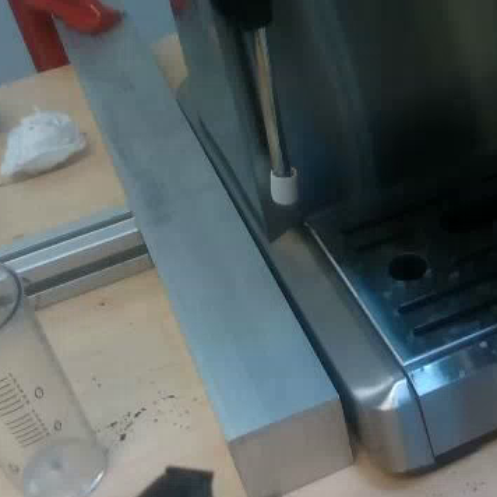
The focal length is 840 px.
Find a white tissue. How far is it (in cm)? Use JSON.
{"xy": [46, 137], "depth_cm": 56.2}
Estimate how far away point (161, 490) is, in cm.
10.7
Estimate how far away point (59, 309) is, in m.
0.48
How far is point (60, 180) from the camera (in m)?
0.57
